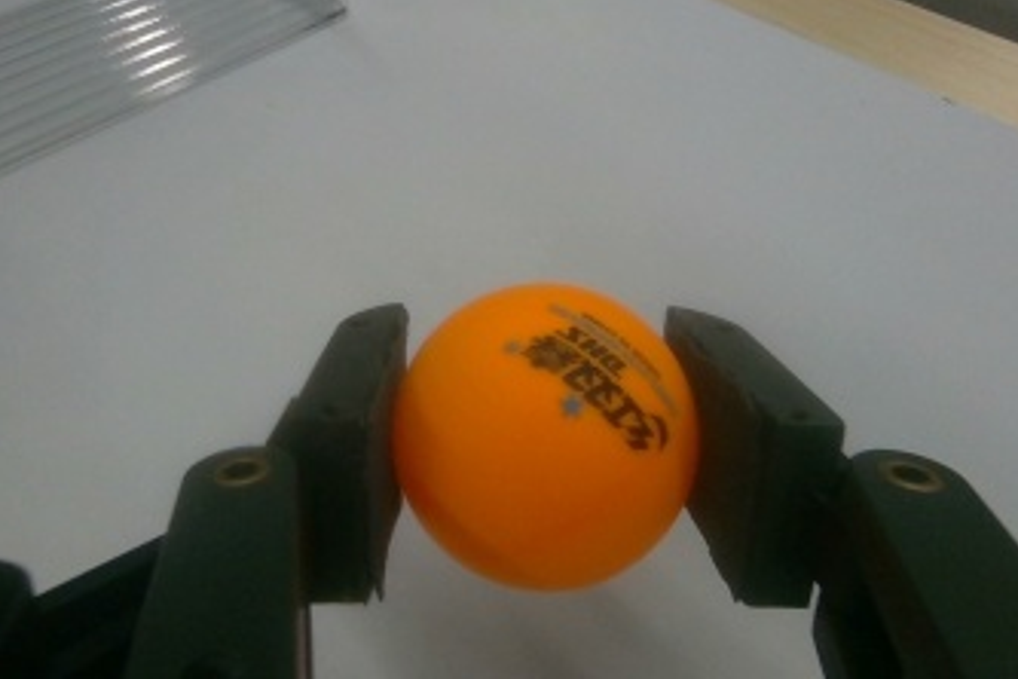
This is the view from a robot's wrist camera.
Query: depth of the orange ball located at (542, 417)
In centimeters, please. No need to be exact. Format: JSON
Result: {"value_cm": 7}
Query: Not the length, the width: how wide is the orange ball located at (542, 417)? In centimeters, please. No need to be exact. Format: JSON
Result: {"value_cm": 3}
